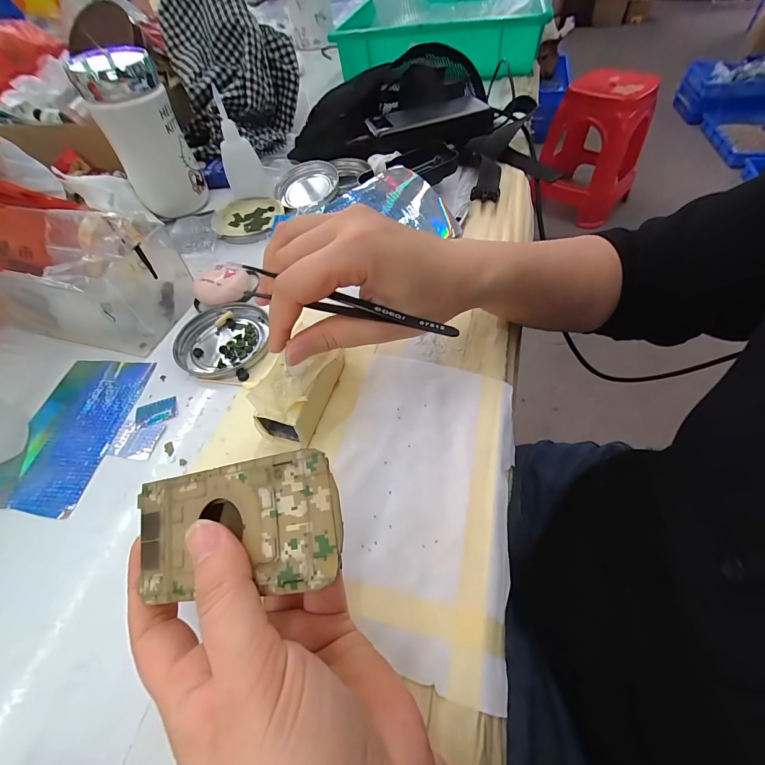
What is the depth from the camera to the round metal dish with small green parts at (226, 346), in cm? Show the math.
Edge pixels: (173, 342), (267, 342)
True span across the line of sight ≈ 8.0 cm
Apparent span = 267 - 173 = 94 px
Focal length ≈ 360 px
Depth = focal length · true span / apparent span = 360 · 8.0 / 94 = 30.6 cm
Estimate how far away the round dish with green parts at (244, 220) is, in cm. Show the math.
Edge pixels: (212, 221), (284, 213)
True span across the line of sight ≈ 8.2 cm
Apparent span = √((284 - 212)² + (221 - 213)²) = 72 px
Depth = focal length · true span / apparent span = 360 · 8.2 / 72 = 41.0 cm
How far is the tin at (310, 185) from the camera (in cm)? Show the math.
Edge pixels: (276, 185), (338, 185)
True span across the line of sight ≈ 7.4 cm
Apparent span = 338 - 276 = 62 px
Depth = focal length · true span / apparent span = 360 · 7.4 / 62 = 43.0 cm
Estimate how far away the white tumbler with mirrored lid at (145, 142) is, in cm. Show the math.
Edge pixels: (97, 48), (193, 214)
True span across the line of sight ≈ 20.9 cm
Apparent span = √((193 - 97)² + (214 - 48)²) = 192 px
Depth = focal length · true span / apparent span = 360 · 20.9 / 192 = 39.2 cm
